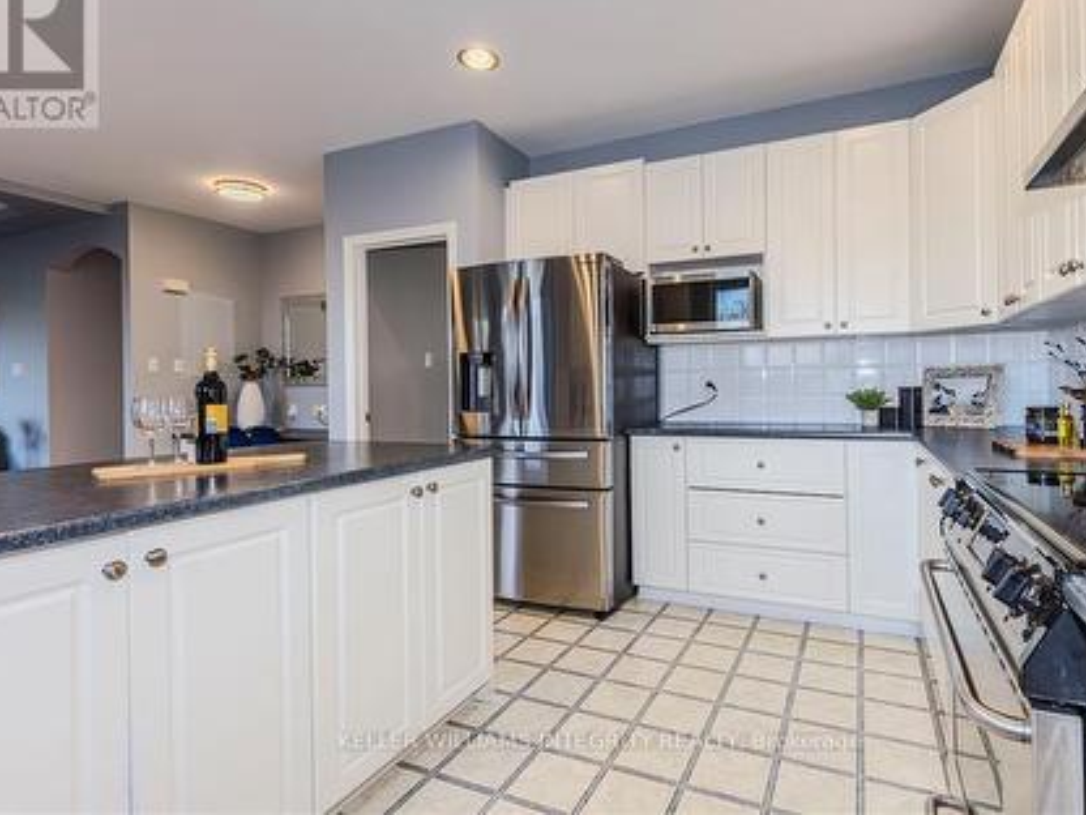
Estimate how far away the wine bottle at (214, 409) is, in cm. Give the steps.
Endpoints: (208, 353), (208, 464)
True span ≈ 30.6 cm
Span in the image = 464 - 353 = 111 px
Focal length ≈ 600 px
Depth = focal length * true span / span in the image = 600 * 30.6 / 111 = 165.4 cm
